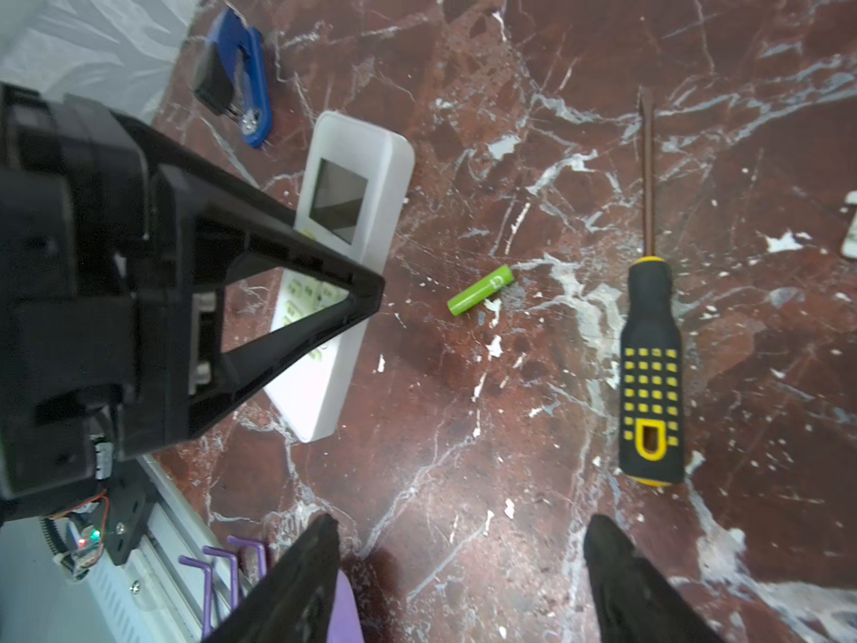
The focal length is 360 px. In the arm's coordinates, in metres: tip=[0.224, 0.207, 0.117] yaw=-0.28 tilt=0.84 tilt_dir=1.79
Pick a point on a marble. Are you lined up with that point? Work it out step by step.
Marble: at (512, 445)
Where the gripper would land if it went straight down: (551, 477)
Error right in the image ≈ -0.021 m
Error up in the image ≈ 0.015 m
Image right, in the arm's axes = (cos(yaw), sin(yaw)) = (cos(-0.28), sin(-0.28)) = (0.961, -0.276)
Image up, in the arm's axes = (-sin(yaw), cos(yaw)) = (0.276, 0.961)
Move = error right * image right + error up * image up = -0.021 * (0.961, -0.276) + 0.015 * (0.276, 0.961) = (-0.016, 0.020) m
Target = tip + move = (0.224, 0.207) + (-0.016, 0.020) = (0.208, 0.227) m
Distance to move = sqrt((-0.016)^2 + 0.020^2) = 0.026 m
Lined up (within 0.02 m)? 0.026 >= 0.02, so no
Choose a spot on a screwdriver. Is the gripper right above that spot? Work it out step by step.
Screwdriver: at (651, 367)
Where the gripper would land if it went straight down: (551, 477)
Error right in the image ≈ 0.051 m
Error up in the image ≈ 0.047 m
Image right, in the arm's axes = (cos(yaw), sin(yaw)) = (cos(-0.28), sin(-0.28)) = (0.961, -0.276)
Image up, in the arm's axes = (-sin(yaw), cos(yaw)) = (0.276, 0.961)
Move = error right * image right + error up * image up = 0.051 * (0.961, -0.276) + 0.047 * (0.276, 0.961) = (0.062, 0.031) m
Target = tip + move = (0.224, 0.207) + (0.062, 0.031) = (0.286, 0.238) m
Distance to move = sqrt(0.062^2 + 0.031^2) = 0.069 m
Lined up (within 0.02 m)? 0.069 >= 0.02, so no
